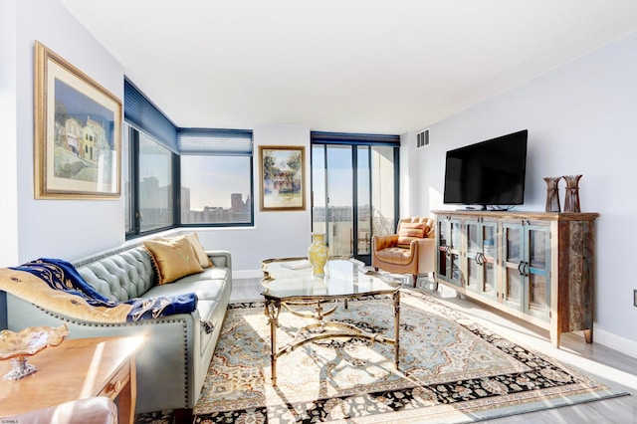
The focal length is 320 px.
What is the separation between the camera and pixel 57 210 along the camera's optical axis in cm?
204

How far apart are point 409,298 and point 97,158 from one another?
3539mm

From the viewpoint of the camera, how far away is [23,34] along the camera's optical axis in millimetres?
1753

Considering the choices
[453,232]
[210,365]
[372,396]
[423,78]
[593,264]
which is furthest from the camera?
[453,232]

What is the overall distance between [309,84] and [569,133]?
2601 mm

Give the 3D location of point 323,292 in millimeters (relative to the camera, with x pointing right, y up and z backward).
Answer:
(39, -570, -2258)

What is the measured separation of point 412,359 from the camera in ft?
7.79

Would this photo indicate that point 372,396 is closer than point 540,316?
Yes

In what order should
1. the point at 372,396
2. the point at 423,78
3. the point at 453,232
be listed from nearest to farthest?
the point at 372,396
the point at 423,78
the point at 453,232

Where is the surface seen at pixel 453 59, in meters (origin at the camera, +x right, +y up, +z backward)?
(1.23, 1.39, -2.88)

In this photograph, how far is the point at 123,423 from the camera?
135 cm

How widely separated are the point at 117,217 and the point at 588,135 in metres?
4.29

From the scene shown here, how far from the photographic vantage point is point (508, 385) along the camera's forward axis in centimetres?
203

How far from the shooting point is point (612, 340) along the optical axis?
2596 millimetres

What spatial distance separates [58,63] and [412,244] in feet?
13.3

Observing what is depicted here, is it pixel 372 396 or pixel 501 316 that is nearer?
pixel 372 396

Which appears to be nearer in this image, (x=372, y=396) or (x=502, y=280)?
(x=372, y=396)

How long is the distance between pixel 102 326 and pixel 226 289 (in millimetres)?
1610

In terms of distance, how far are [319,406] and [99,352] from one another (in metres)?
1.19

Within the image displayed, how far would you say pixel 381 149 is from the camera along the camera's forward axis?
6.11 meters

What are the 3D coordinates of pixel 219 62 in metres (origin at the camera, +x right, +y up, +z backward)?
(-0.91, 1.38, -2.91)

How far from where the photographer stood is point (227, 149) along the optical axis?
5473mm

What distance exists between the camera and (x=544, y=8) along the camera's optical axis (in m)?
2.13
